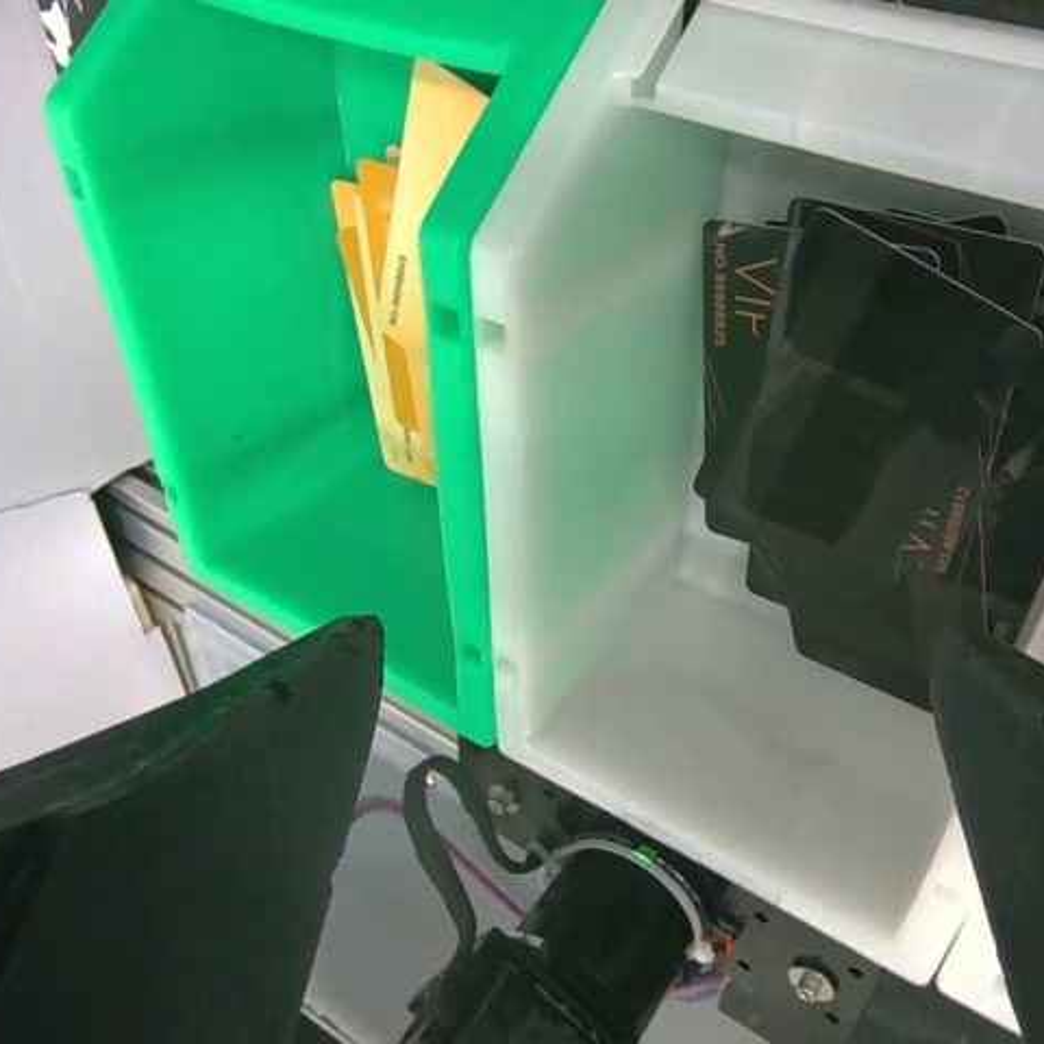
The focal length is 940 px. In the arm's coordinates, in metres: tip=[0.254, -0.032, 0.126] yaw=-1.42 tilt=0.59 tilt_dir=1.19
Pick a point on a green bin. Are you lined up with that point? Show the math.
Green bin: at (225, 98)
Spot straight below the gripper: (857, 413)
Error right in the image ≈ -0.163 m
Error up in the image ≈ 0.057 m
Image right, in the arm's axes = (cos(yaw), sin(yaw)) = (cos(-1.42), sin(-1.42)) = (0.150, -0.989)
Image up, in the arm's axes = (-sin(yaw), cos(yaw)) = (0.989, 0.150)
Move = error right × image right + error up × image up = -0.163 × (0.150, -0.989) + 0.057 × (0.989, 0.150) = (0.032, 0.170) m
Target = tip + move = (0.254, -0.032) + (0.032, 0.170) = (0.286, 0.138) m
Distance to move = √(0.032² + 0.170²) = 0.173 m
Lined up (within 0.02 m)? 0.173 ≥ 0.02, so no
